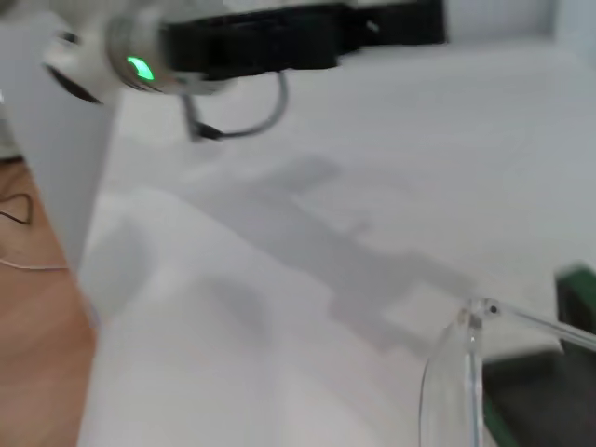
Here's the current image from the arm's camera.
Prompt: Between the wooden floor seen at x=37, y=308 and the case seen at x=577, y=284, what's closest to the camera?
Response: The case.

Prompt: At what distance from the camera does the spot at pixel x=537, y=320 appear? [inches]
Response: ~15.3 in.

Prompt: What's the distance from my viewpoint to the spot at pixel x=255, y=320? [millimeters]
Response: ~398 mm.

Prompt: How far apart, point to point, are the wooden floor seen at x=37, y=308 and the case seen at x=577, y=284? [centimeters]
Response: ~135.2 cm.

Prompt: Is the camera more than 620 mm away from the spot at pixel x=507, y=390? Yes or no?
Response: No.

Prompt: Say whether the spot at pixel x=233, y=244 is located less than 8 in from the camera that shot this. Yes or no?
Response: No.

